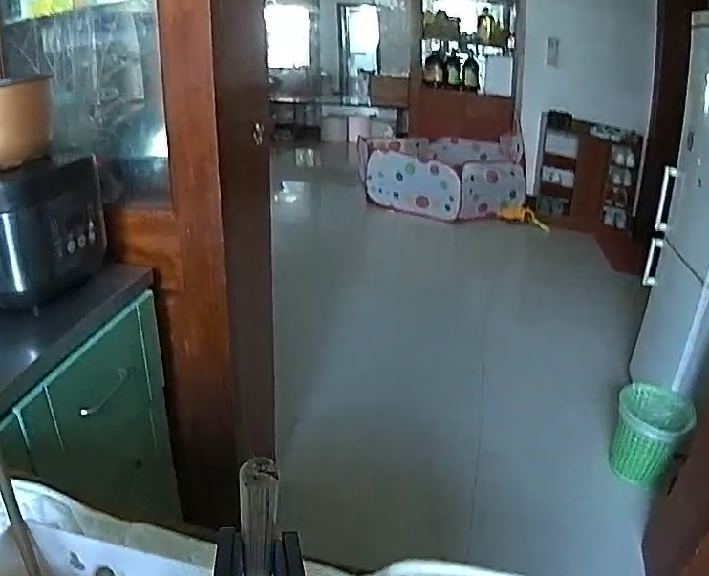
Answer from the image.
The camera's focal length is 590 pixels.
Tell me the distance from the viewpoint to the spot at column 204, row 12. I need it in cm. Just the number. 86.1
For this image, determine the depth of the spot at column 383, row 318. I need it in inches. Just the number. 100.2
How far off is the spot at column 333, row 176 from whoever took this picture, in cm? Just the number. 461.6
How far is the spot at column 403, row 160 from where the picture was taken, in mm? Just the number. 3833
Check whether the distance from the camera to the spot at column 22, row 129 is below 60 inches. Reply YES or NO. YES
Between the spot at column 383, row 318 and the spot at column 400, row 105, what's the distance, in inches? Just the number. 109.3
